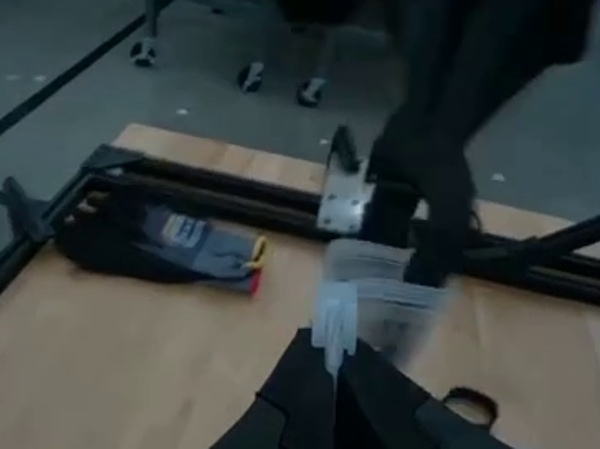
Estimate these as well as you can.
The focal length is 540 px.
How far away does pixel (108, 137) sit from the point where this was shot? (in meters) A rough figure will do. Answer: roughly 2.24 meters
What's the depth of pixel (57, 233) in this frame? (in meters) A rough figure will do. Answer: roughly 0.56 meters
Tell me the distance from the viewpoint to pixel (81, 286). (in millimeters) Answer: roughly 520 millimeters
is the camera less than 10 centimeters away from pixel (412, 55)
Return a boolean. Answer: false
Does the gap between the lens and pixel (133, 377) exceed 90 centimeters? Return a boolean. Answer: false
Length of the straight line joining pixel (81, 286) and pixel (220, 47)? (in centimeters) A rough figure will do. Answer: roughly 294 centimeters
